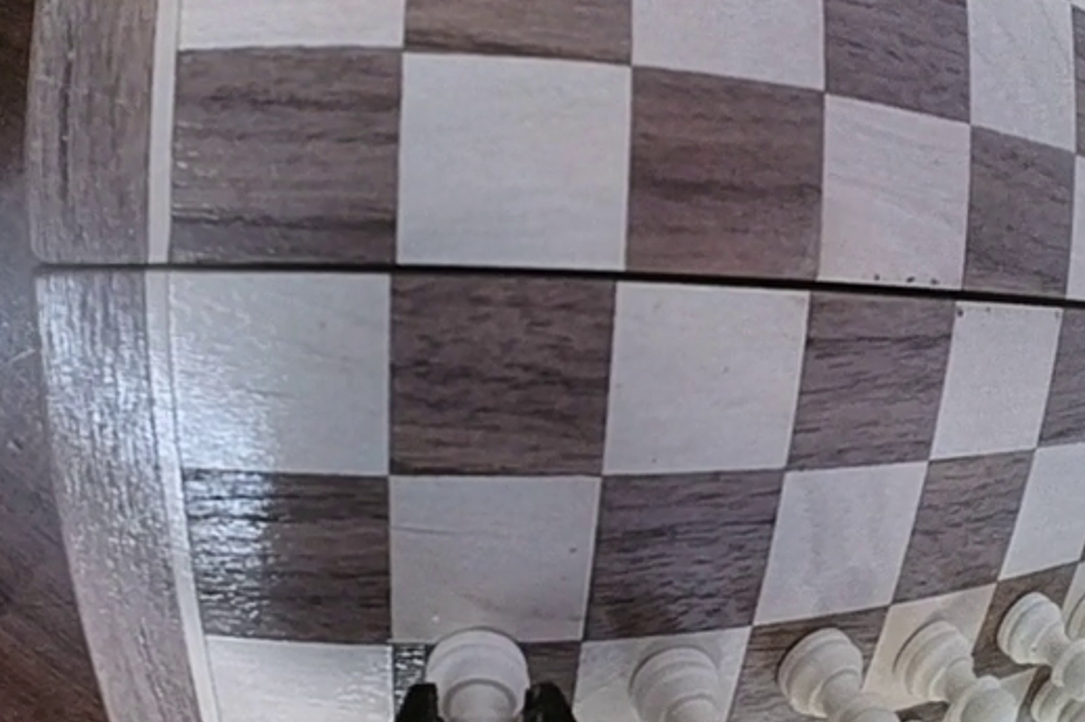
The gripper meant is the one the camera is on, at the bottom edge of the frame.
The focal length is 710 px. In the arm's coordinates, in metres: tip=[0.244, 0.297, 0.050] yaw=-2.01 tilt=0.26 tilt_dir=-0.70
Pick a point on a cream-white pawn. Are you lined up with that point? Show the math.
Cream-white pawn: at (822, 668)
Where the gripper would land: (482, 718)
Error right in the picture ~ 0.060 m
Error up in the picture ~ -0.006 m (measured in the arm's xy plane; from this camera angle, the point appears above the landing spot)
Picture right, in the arm's axes = (cos(yaw), sin(yaw)) = (cos(-2.01), sin(-2.01)) = (-0.425, -0.905)
Picture up, in the arm's axes = (-sin(yaw), cos(yaw)) = (0.905, -0.425)
Move = error right * picture right + error up * picture up = 0.060 * (-0.425, -0.905) + (-0.006) * (0.905, -0.425) = (-0.031, -0.052) m
Goal = tip + move = (0.244, 0.297) + (-0.031, -0.052) = (0.213, 0.245) m
Length of the move = sqrt((-0.031)**2 + (-0.052)**2) = 0.061 m
Lined up (within 0.02 m)? 0.061 >= 0.02, so no
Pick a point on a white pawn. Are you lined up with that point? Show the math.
White pawn: at (677, 687)
Where the gripper would land: (482, 718)
Error right in the picture ~ 0.033 m
Error up in the picture ~ -0.003 m
Picture right, in the arm's axes = (cos(yaw), sin(yaw)) = (cos(-2.01), sin(-2.01)) = (-0.425, -0.905)
Picture up, in the arm's axes = (-sin(yaw), cos(yaw)) = (0.905, -0.425)
Move = error right * picture right + error up * picture up = 0.033 * (-0.425, -0.905) + (-0.003) * (0.905, -0.425) = (-0.017, -0.029) m
Goal = tip + move = (0.244, 0.297) + (-0.017, -0.029) = (0.227, 0.268) m
Length of the move = sqrt((-0.017)**2 + (-0.029)**2) = 0.034 m
Lined up (within 0.02 m)? 0.034 >= 0.02, so no
